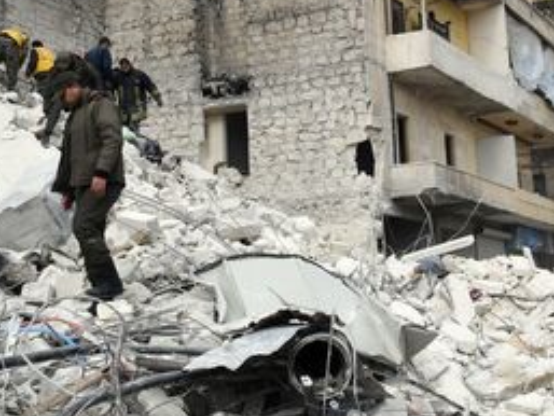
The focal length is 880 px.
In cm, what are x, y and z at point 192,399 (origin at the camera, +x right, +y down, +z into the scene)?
(-40, 91, 424)

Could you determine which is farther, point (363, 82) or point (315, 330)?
point (363, 82)

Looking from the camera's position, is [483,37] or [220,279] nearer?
[220,279]

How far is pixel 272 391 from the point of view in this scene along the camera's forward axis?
173 inches

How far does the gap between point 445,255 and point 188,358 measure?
9.56 m

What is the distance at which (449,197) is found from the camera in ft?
59.7

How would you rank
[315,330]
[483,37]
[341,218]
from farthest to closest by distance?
[483,37], [341,218], [315,330]

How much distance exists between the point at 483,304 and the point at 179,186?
4091mm

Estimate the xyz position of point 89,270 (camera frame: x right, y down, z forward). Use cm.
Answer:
(-124, 41, 576)

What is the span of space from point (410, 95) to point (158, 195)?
10.9m

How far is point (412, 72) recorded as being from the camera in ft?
59.6

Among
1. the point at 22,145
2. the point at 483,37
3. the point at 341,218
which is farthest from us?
the point at 483,37

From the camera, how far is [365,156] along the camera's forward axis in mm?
17364

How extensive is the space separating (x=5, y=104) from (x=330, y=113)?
324 inches

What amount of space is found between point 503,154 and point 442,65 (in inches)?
226

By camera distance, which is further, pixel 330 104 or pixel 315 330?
pixel 330 104

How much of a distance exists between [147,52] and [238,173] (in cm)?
384

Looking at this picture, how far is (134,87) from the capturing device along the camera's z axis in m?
13.5

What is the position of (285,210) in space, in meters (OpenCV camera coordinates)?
(0.15, 0.03, 17.64)

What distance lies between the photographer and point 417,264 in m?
11.9

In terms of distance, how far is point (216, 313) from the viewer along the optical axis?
17.9 feet

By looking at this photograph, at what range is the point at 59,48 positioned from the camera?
63.6ft

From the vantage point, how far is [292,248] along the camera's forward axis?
9963mm
